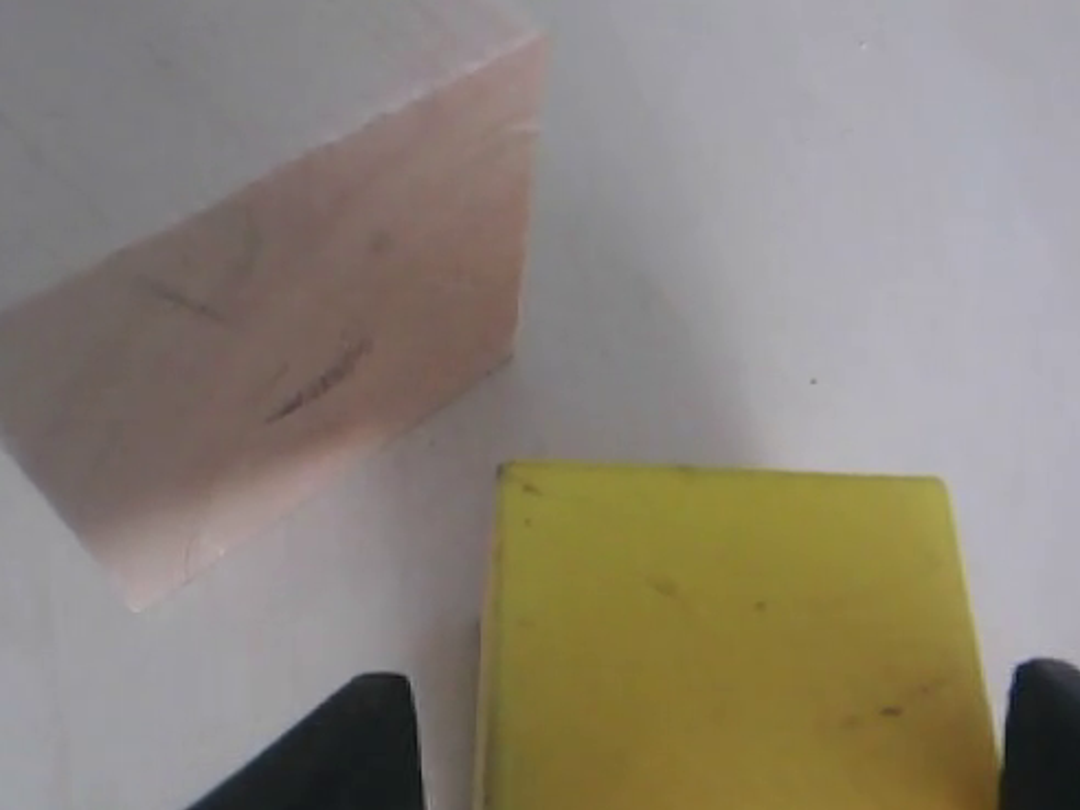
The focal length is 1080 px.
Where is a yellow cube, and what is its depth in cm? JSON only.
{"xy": [738, 743], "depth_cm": 11.7}
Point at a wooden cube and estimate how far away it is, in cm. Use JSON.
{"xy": [286, 293], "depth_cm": 14.0}
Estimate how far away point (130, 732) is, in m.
0.168
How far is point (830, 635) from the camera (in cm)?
12.5
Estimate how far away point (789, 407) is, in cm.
21.8
